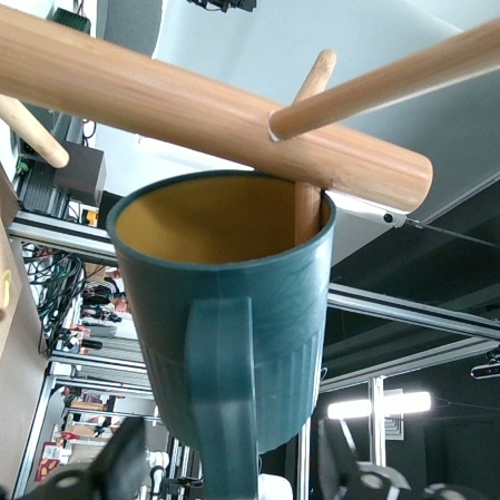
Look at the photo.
Operator: If air were blown at the thin peg from the outside inward toward the photo's middle, which way would the thin peg be pushed, right or left?
Robot: left
Operator: Coming at the thin peg from the same side as the cup: is that the right or left in the camera image?
Robot: left
